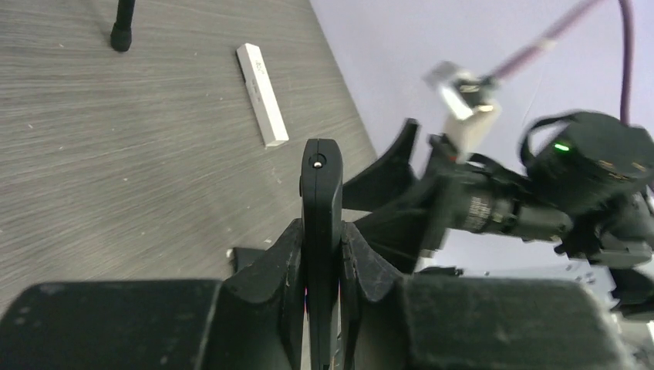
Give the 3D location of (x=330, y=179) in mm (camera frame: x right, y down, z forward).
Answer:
(1, -2, 101)

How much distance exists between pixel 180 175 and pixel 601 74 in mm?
734

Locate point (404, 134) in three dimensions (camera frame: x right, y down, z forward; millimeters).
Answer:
(74, -49, 317)

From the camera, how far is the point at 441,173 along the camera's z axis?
0.755 ft

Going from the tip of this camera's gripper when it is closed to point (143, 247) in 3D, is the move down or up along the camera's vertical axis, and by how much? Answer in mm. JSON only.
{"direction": "down", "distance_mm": 38}

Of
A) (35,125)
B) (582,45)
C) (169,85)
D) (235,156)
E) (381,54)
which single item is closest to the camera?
(35,125)

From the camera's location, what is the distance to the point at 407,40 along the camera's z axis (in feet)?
2.389

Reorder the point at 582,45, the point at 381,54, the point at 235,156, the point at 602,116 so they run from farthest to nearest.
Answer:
the point at 381,54, the point at 582,45, the point at 235,156, the point at 602,116

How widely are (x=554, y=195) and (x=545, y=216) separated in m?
0.034

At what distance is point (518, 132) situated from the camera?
0.692 meters

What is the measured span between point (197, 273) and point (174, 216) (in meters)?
0.063

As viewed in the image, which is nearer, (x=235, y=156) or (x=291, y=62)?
(x=235, y=156)

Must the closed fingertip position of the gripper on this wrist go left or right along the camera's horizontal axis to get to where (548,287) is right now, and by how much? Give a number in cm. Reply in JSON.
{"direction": "right", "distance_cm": 2.6}

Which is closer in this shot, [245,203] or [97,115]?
[97,115]

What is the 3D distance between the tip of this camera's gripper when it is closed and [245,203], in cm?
28.8

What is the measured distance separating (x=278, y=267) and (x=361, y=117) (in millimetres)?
759

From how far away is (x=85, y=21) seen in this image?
1.068 feet

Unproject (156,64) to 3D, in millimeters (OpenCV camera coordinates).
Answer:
(-194, -138, 377)

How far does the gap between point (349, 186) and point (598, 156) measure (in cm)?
19.9

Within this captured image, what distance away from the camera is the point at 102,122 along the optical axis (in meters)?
0.309

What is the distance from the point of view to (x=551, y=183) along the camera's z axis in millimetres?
240

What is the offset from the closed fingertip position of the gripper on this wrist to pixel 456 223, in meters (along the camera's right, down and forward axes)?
(0.110, 0.012, 0.124)

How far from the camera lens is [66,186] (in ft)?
0.882

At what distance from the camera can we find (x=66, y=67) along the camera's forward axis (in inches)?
11.72

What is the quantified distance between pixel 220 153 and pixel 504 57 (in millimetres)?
590

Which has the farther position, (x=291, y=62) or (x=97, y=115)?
(x=291, y=62)

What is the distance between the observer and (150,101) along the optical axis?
35.5 centimetres
